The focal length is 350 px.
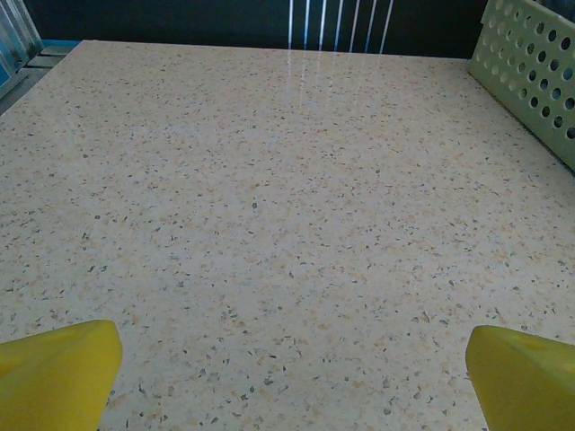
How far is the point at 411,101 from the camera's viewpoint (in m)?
0.325

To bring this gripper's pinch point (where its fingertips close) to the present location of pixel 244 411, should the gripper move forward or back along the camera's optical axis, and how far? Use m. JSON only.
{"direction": "forward", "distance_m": 0.055}

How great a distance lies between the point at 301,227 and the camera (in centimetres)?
21.7

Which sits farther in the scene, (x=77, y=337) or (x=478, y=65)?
(x=478, y=65)

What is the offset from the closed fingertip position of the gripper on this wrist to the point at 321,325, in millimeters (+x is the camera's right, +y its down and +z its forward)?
(16, 21, 82)

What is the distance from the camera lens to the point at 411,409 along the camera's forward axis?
0.151 m

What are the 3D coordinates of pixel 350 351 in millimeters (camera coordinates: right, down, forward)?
(30, 65, 167)

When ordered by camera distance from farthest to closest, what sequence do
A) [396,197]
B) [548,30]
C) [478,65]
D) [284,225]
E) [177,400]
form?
[478,65], [548,30], [396,197], [284,225], [177,400]

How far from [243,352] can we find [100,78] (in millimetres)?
299

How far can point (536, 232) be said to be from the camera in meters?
0.222

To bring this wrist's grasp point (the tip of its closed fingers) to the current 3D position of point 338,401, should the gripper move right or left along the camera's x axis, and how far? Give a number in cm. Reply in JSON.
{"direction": "right", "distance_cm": 2.1}

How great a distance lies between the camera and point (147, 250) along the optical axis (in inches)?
7.96

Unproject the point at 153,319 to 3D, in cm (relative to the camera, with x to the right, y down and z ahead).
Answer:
(-6.7, 5.2, 17.4)

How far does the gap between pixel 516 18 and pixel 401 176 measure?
7.27 inches

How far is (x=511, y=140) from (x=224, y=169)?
0.237 metres

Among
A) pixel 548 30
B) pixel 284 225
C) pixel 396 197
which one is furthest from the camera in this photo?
pixel 548 30

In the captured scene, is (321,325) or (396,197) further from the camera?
(396,197)

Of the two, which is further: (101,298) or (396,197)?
(396,197)

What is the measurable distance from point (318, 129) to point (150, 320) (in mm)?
193

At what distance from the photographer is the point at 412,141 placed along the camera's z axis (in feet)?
0.930

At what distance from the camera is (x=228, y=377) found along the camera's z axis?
15.7 centimetres

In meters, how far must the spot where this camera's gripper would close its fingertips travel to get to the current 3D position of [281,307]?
0.089

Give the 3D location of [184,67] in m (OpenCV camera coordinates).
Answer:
(-0.103, -0.148, 0.350)

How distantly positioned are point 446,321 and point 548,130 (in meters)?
0.203

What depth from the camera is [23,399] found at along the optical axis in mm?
63

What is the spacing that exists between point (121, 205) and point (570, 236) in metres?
0.288

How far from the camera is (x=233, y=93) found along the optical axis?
32.3 centimetres
